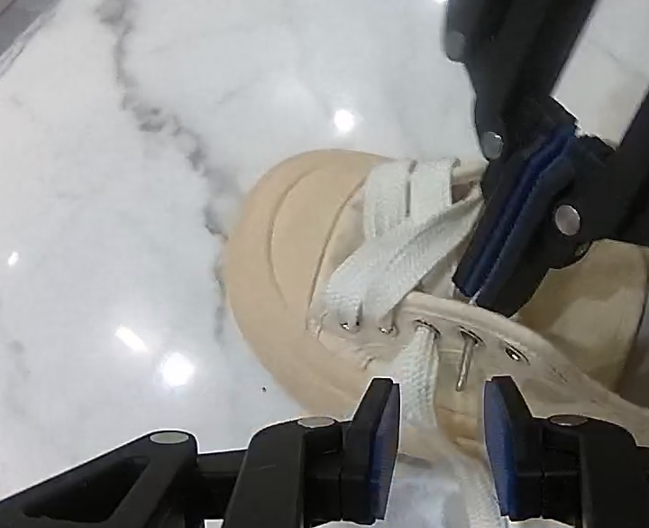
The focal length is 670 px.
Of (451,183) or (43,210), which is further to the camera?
(43,210)

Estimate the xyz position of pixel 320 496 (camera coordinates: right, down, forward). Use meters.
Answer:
(-0.002, 0.039, 0.110)

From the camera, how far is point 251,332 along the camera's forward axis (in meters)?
0.26

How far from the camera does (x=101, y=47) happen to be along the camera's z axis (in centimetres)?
45.1

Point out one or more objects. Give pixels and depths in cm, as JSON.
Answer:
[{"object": "white marble table", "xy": [90, 139], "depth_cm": 40.2}, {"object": "beige shoe", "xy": [288, 265], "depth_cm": 24.5}]

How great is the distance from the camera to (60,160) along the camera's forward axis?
15.84 inches

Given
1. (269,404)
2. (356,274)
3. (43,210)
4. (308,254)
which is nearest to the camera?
(356,274)

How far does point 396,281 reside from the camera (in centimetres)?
20.3

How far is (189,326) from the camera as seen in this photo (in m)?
0.32

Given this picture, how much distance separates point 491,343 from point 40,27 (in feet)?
1.55

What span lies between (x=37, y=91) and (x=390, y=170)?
1.098 feet

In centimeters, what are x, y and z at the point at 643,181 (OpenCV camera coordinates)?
(6.3, -1.6, 12.2)

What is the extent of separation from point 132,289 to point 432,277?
7.42 inches

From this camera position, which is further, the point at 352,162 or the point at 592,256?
the point at 352,162

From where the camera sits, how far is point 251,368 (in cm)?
29.5

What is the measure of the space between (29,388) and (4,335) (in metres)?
0.04

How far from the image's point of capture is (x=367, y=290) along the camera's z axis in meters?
0.21

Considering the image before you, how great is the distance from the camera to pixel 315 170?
0.855ft
